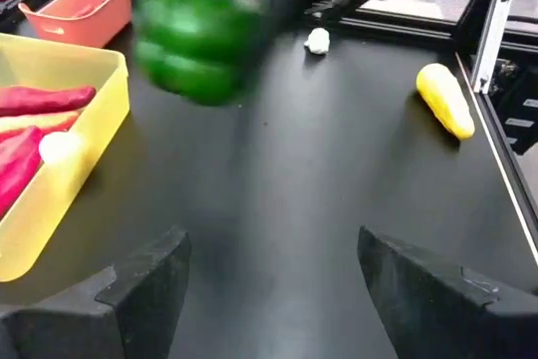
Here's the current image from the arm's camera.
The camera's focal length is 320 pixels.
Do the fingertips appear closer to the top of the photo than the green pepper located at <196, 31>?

No.

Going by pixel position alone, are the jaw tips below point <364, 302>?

No.

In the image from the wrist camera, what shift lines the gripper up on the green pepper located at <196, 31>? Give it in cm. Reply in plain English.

It needs 3.7 centimeters to the left and 7.3 centimeters up.

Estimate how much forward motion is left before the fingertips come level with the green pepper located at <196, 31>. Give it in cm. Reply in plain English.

9.2 centimeters ahead.

